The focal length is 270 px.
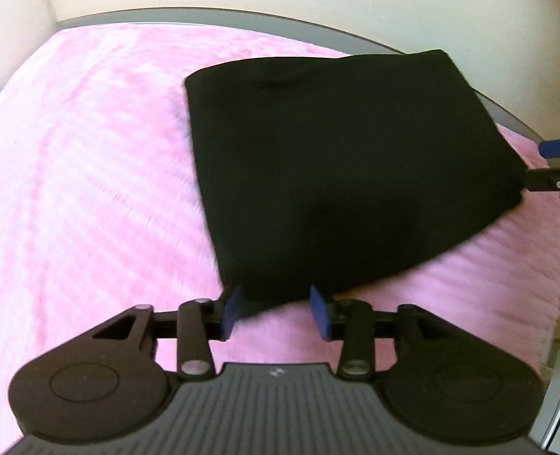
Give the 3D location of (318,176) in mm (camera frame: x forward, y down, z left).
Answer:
(232, -43, -33)

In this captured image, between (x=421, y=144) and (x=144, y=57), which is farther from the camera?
(x=144, y=57)

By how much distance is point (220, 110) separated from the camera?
26.7 centimetres

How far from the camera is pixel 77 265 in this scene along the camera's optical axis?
242 mm

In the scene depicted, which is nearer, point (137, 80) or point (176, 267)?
point (176, 267)

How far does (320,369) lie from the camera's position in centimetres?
6.2

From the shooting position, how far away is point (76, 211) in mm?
266

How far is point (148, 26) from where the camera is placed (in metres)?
0.40

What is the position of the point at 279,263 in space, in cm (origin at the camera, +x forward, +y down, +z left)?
(21.7, 2.8, 0.0)

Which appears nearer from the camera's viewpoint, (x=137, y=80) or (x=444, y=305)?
(x=444, y=305)

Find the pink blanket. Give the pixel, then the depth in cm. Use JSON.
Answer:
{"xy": [79, 190], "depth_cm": 27.5}

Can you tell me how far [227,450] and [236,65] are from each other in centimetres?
33.8

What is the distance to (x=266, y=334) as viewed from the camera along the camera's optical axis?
213mm

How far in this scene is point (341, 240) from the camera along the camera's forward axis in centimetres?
21.9

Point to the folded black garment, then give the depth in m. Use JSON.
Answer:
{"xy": [340, 172], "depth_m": 0.232}

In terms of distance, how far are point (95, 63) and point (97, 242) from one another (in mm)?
387

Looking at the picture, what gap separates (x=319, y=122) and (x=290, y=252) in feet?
0.42

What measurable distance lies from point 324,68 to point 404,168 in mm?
144

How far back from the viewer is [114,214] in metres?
0.26
